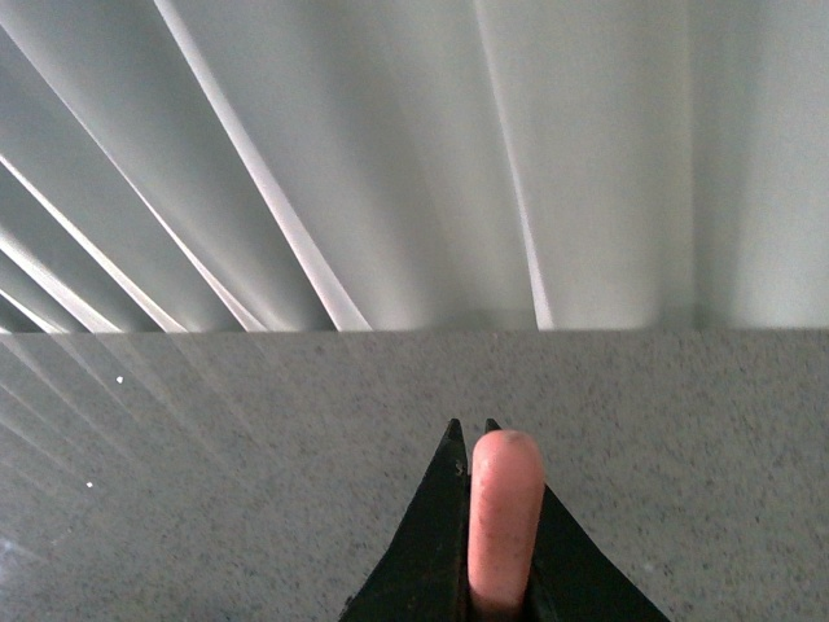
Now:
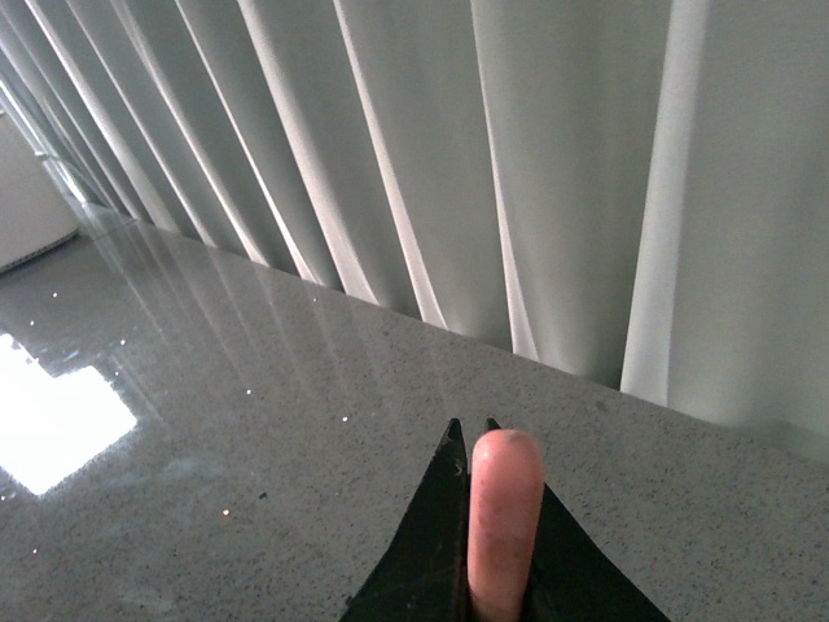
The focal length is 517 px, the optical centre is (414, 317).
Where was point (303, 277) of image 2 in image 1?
[45, 331]
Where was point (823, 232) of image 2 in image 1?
[370, 130]
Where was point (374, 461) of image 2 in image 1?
[110, 482]
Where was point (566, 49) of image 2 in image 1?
[100, 21]
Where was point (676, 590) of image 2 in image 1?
[371, 482]
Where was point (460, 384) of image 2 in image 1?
[194, 377]
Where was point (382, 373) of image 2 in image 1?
[121, 395]
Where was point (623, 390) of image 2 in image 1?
[336, 329]
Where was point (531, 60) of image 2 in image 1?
[69, 37]
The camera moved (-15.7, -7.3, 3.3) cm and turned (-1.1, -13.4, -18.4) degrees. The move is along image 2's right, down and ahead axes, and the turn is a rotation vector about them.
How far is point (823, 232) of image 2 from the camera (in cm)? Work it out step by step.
In image 1: (370, 130)
Lens distortion: small
Corrected for the turn = (370, 130) rotated by (1.1, 13.4, 18.4) degrees = (555, 130)
Parallax in x = 555 - 823 = -268 px
Pixels from centre = 555 - 414 = 141 px
Depth = (focal length * move right - pixels from centre * move ahead) / parallax = (517 * (-15.7) - 141 * 3.3) / (-268) = (-8116.9 - 465.3) / (-268) = -8582.2 / (-268) = 32.0 cm
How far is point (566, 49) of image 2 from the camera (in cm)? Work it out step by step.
In image 1: (100, 21)
Lens distortion: small
Corrected for the turn = (100, 21) rotated by (1.1, 13.4, 18.4) degrees = (341, -27)
Parallax in x = 341 - 566 = -225 px
Pixels from centre = 341 - 414 = -73 px
Depth = (focal length * move right - pixels from centre * move ahead) / parallax = (517 * (-15.7) - (-73) * 3.3) / (-225) = (-8116.9 - (-240.9)) / (-225) = -7876 / (-225) = 35.0 cm
